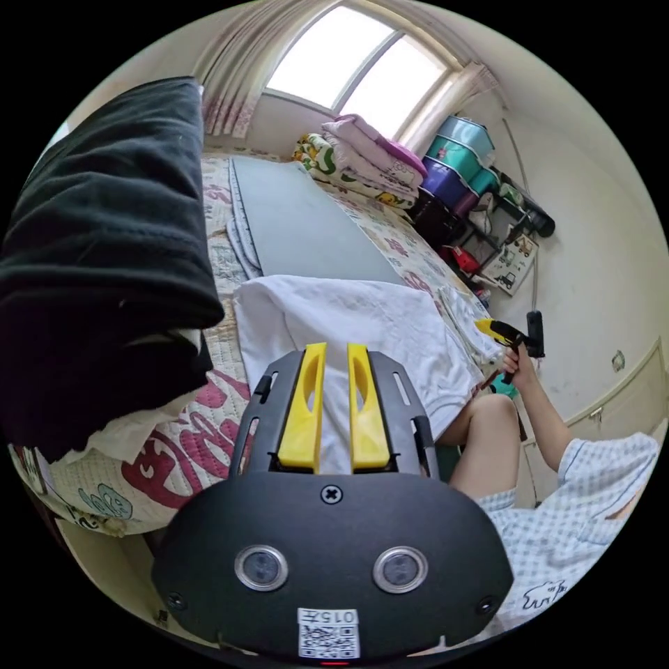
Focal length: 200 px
The range from the camera to pixel (445, 210) is 151.1 cm.
Pixel (445, 210) and pixel (333, 407) are 218.0 cm apart.
The distance from the camera to pixel (421, 320) comes out to 50.9 cm.
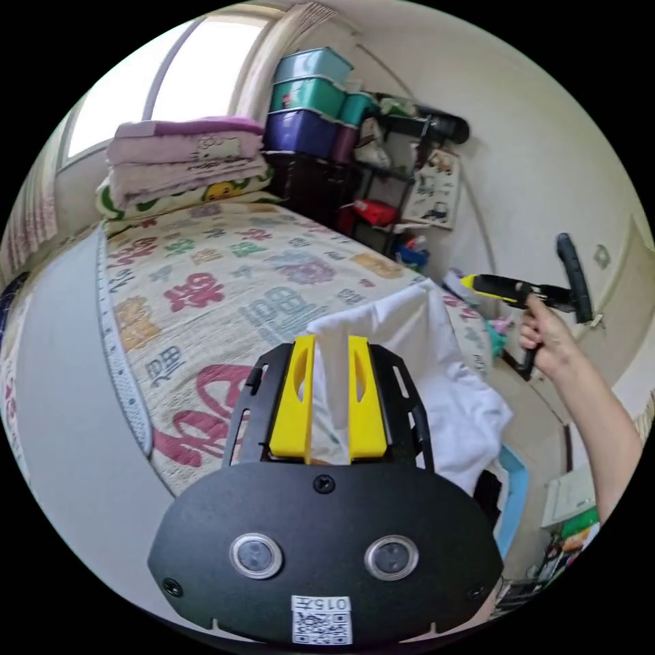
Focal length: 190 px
The range from the camera to pixel (315, 169) is 106.7 cm.
Pixel (445, 220) and pixel (497, 351) are 113.5 cm apart.
The distance from the camera to pixel (497, 351) comes out to 117.8 cm.
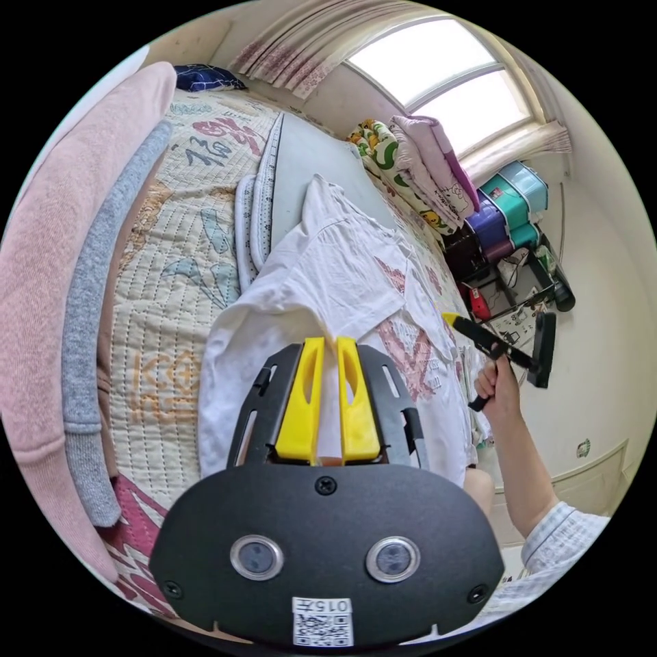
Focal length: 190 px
The range from the camera to pixel (263, 314) is 16.1 cm.
Pixel (233, 395) and pixel (376, 296) are 23.8 cm apart.
The distance from the camera to pixel (233, 395) comes out to 13.9 cm.
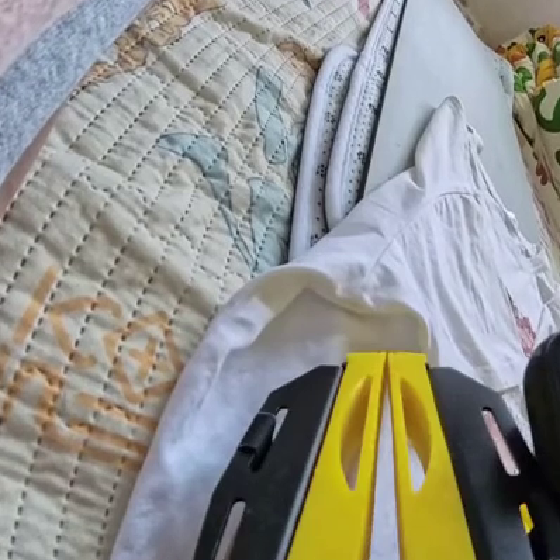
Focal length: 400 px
The range from the camera to pixel (179, 536) is 11.2 cm.
Pixel (363, 221) and pixel (179, 536) are 17.1 cm apart.
The distance from the camera to pixel (363, 221) comes out to 21.1 cm.
